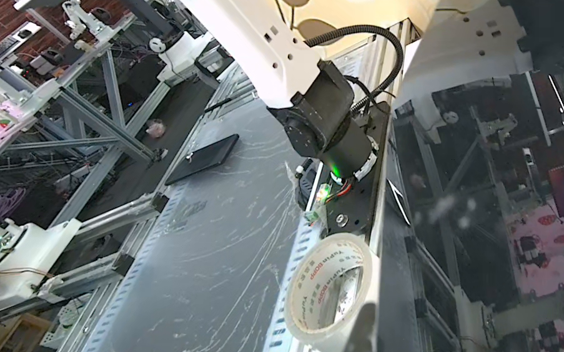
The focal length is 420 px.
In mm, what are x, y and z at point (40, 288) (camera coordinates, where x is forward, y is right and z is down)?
(973, -404, 171)

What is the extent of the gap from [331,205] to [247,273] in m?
0.136

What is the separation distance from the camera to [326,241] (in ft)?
1.457

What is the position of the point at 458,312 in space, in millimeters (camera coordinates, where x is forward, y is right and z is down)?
(310, 131, 95)

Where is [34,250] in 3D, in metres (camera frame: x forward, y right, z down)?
(1.013, -0.439, 0.113)

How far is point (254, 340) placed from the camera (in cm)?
50.9

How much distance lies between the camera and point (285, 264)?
1.784ft

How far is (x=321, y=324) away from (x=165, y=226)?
1.466ft

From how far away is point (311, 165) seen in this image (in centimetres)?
56.7

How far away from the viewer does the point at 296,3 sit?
764 mm

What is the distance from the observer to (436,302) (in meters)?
0.325

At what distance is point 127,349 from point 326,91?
1.397 ft

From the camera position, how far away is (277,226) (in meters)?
0.599

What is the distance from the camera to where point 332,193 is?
0.538 meters

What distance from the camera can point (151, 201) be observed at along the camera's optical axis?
88.5 centimetres
